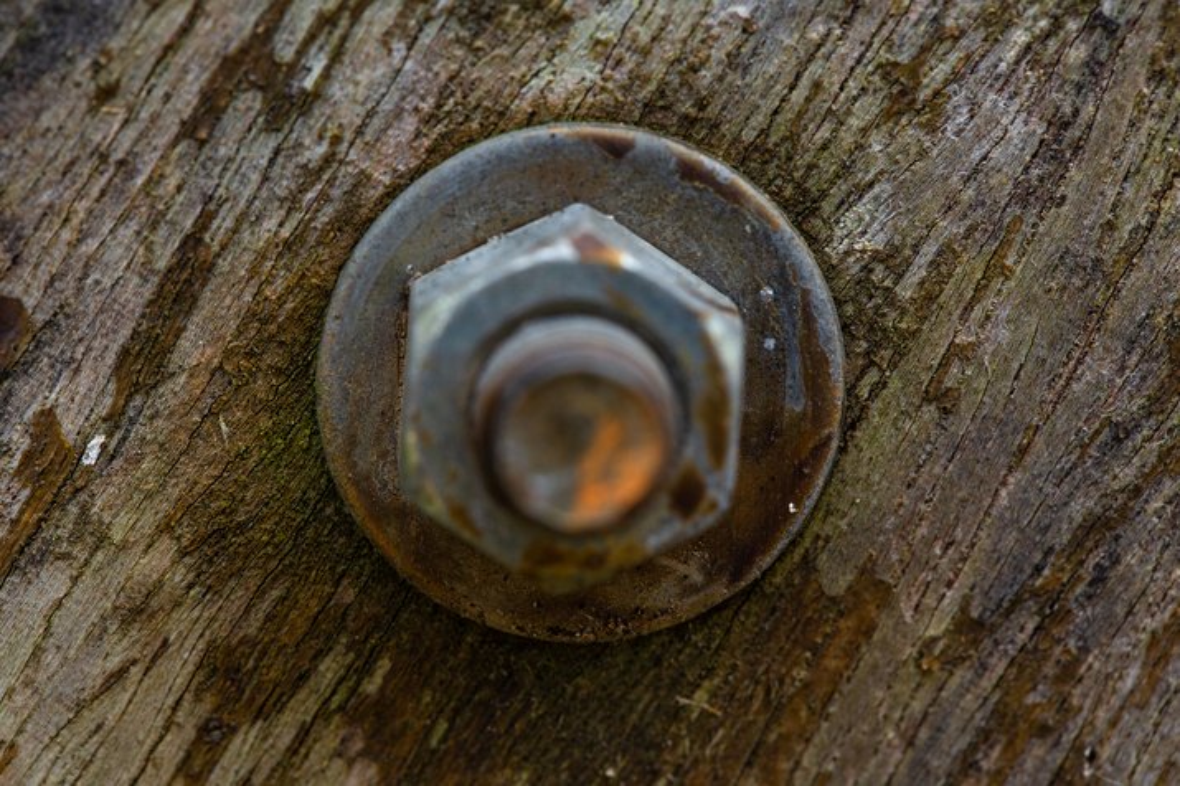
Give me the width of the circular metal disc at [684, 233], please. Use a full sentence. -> The circular metal disc at [684, 233] is approximately 0.03 m in width.
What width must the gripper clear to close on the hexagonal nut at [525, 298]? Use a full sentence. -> A grasp on the hexagonal nut at [525, 298] requires a jaw opening of about 0.02 m.
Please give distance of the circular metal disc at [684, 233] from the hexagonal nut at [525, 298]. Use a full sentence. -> As the crow flies, the circular metal disc at [684, 233] to the hexagonal nut at [525, 298] is 0.02 m.
